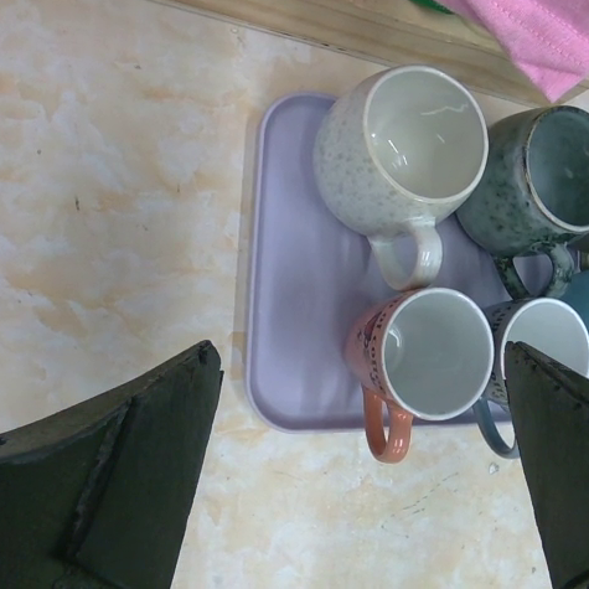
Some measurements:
Estimate the camera's range to the orange-sided cup at (434, 354).
Options: 30.0 cm | 21.0 cm | 14.7 cm

30.0 cm

Does the end effector have to travel left to line up with the orange-sided cup at (434, 354)?
Options: Yes | No

No

